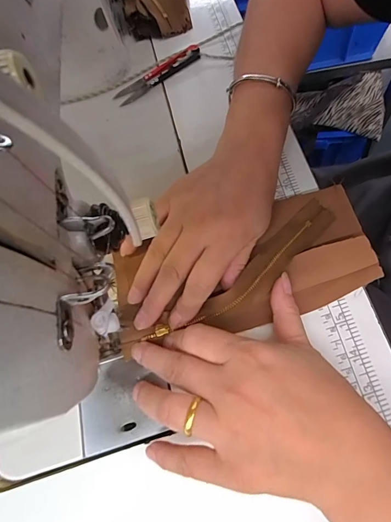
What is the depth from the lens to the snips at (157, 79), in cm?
36.7
